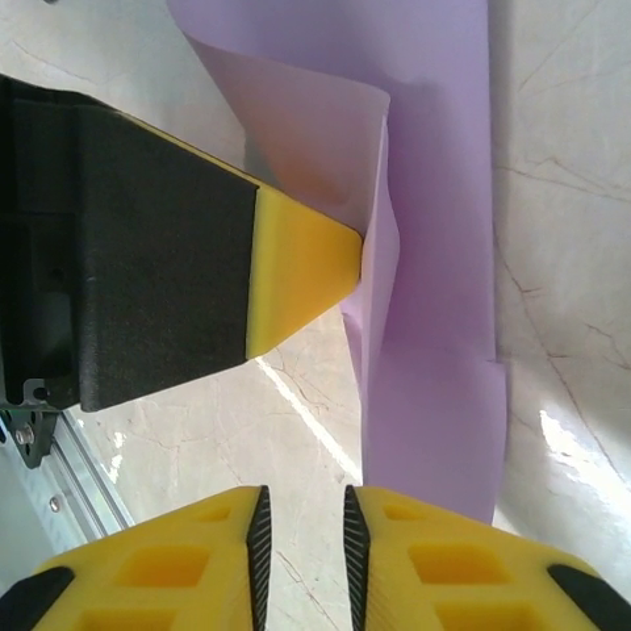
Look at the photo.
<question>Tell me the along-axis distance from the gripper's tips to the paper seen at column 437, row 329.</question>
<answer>4.3 cm.</answer>
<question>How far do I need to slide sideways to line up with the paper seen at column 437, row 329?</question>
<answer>Right 3.2 cm.</answer>
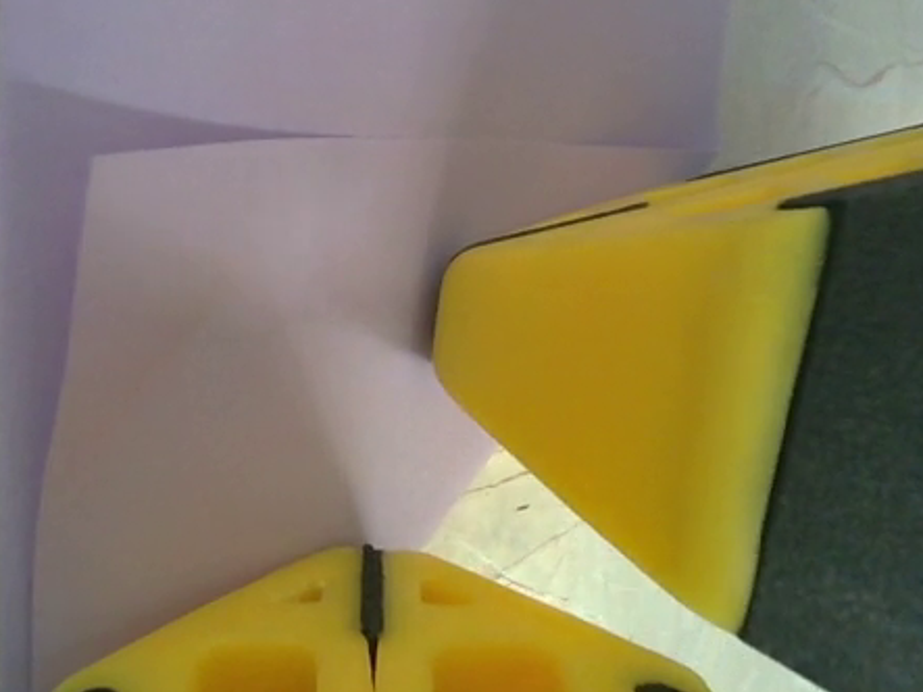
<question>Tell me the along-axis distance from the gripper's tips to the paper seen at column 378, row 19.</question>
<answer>1.5 cm.</answer>
